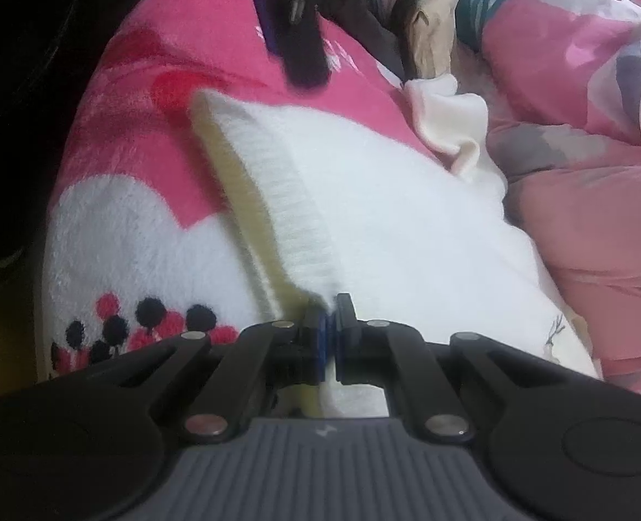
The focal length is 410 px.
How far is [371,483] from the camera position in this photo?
0.165 ft

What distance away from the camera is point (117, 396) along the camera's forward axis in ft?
0.207

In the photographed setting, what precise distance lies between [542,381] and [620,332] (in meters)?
0.494

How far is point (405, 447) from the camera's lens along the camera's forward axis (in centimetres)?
5.7

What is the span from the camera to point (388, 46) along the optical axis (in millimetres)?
510

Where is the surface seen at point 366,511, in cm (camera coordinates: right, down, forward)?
(0.6, 3.3, 4.5)

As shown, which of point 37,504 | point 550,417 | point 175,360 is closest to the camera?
point 37,504

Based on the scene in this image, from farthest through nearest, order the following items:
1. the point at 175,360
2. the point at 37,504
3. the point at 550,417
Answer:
the point at 175,360
the point at 550,417
the point at 37,504

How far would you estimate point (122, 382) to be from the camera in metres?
0.070

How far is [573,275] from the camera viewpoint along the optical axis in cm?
46.4

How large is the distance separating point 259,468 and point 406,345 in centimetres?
4.9

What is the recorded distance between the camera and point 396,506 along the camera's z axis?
0.151 feet

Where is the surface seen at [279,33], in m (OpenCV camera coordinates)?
(-0.015, -0.079, 0.126)

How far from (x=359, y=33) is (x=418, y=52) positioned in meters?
0.088

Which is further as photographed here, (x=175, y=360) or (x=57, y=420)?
(x=175, y=360)

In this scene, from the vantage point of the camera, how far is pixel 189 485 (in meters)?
0.049

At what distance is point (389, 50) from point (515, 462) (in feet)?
1.867

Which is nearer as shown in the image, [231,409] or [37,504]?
[37,504]

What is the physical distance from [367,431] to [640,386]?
1.863 feet

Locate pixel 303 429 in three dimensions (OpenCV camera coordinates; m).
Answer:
(-0.003, 0.028, 0.063)

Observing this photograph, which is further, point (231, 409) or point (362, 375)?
point (362, 375)

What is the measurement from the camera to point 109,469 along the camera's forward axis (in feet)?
0.157

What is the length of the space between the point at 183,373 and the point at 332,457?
0.124 ft
